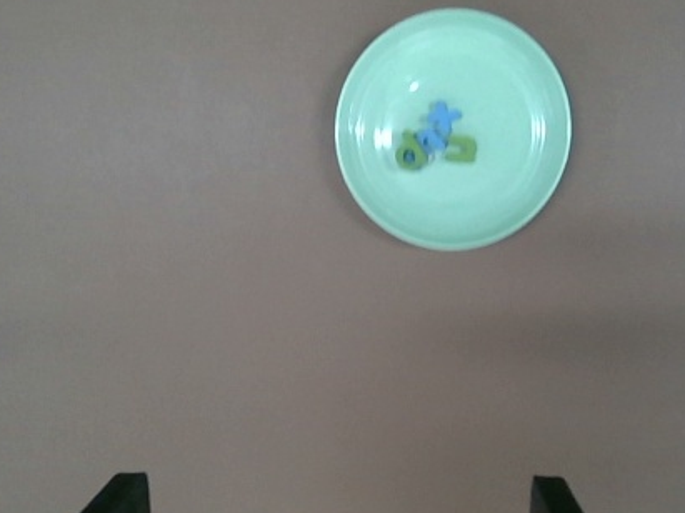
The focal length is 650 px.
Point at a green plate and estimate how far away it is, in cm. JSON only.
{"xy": [454, 112], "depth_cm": 56.6}
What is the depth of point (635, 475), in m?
0.616
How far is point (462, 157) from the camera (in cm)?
57.2
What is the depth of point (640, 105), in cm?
56.8
